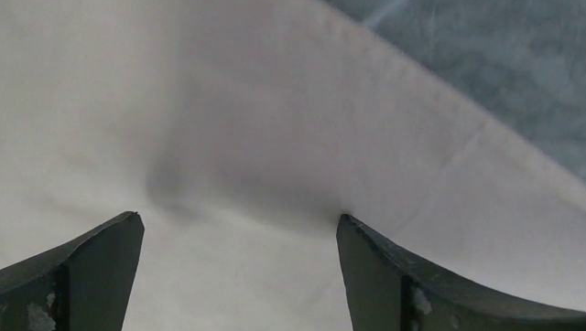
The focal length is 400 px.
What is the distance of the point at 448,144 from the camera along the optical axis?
15.6 centimetres

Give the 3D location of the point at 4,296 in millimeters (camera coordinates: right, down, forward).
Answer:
(-51, 23, 64)

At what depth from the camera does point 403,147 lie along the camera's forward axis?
156 millimetres

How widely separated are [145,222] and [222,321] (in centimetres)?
6.0

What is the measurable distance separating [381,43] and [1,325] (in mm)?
135

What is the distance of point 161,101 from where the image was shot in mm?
148

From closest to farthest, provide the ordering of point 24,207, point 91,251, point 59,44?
point 91,251, point 59,44, point 24,207

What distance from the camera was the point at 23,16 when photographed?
0.450 feet

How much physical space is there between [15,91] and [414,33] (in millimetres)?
152

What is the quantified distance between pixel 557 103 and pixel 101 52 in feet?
0.551

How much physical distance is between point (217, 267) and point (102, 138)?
7.3cm

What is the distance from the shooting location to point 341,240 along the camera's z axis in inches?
5.80

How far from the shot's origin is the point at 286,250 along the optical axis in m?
0.169

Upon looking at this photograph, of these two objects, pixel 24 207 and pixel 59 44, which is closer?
pixel 59 44

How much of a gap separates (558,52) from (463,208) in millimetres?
64

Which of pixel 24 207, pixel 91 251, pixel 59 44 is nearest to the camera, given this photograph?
pixel 91 251

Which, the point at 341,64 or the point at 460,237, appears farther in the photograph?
the point at 460,237

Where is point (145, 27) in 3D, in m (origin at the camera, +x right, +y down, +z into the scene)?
(-0.054, -0.050, 0.139)

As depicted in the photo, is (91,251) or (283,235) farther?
(283,235)

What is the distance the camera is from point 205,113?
5.89 inches

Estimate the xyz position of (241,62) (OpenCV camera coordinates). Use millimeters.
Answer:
(-19, -38, 144)

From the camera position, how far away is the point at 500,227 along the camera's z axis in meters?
0.167

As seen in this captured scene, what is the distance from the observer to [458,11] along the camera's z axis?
0.462 ft
